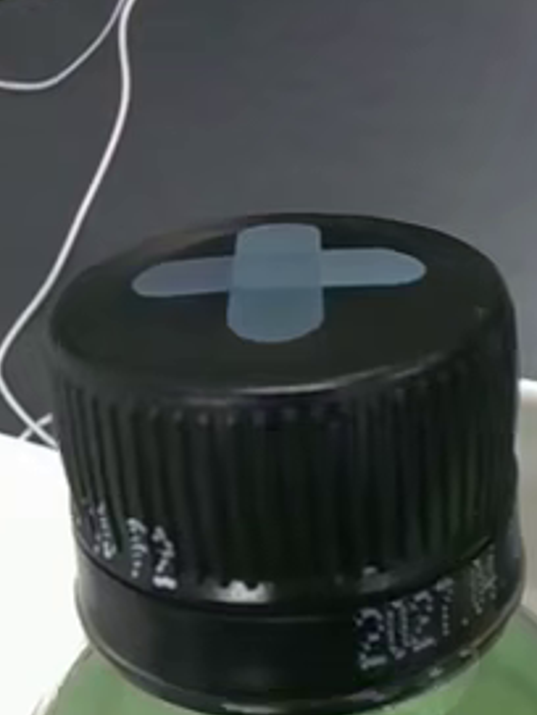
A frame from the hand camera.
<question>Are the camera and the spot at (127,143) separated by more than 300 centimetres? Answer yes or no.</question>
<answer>no</answer>
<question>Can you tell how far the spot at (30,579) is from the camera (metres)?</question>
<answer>It's roughly 0.522 metres from the lens.</answer>
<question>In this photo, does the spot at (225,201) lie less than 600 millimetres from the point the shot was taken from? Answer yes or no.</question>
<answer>no</answer>
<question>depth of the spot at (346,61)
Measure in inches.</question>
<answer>Estimated at 56.9 inches.</answer>
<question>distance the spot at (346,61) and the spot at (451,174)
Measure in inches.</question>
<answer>roughly 8.9 inches</answer>
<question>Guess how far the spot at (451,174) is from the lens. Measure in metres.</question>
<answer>Roughly 1.349 metres.</answer>
